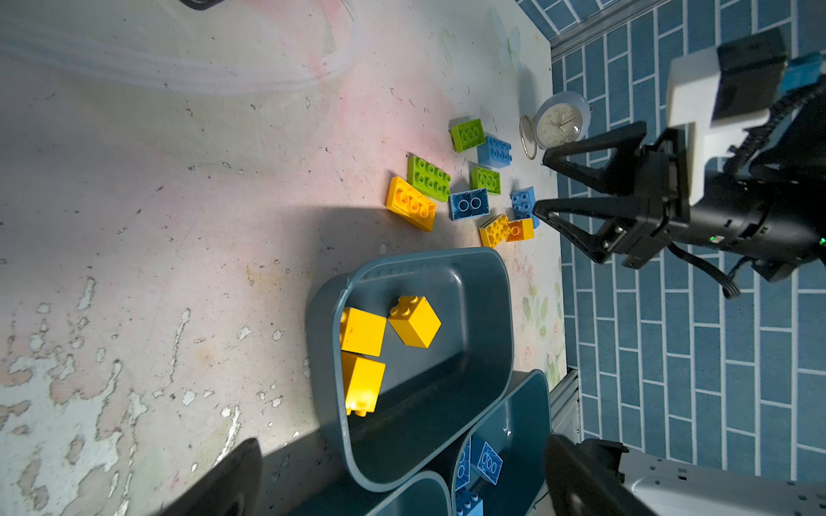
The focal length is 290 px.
Work out how much the end effector should move sideways and vertically to point at the blue lego at (469, 203). Write numbers in words.
Answer: Right by four inches, then up by zero inches
What left-right and up-down translation of the end effector aligns it with the small lime green lego at (466, 133), leaving depth alone? Write numbers in words.
Answer: Right by three inches, then up by three inches
Robot self-check: advance 5.7 inches in gripper direction; still short of the blue lego at (469, 203)? Return a boolean.
Answer: True
